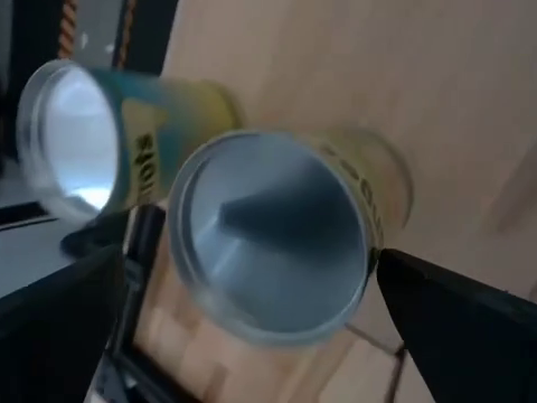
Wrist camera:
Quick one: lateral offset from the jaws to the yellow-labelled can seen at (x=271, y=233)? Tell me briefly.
Roughly 0.3 cm right for the yellow-labelled can seen at (x=271, y=233).
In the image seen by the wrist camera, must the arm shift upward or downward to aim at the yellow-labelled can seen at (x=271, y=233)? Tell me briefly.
Up from the camera's view.
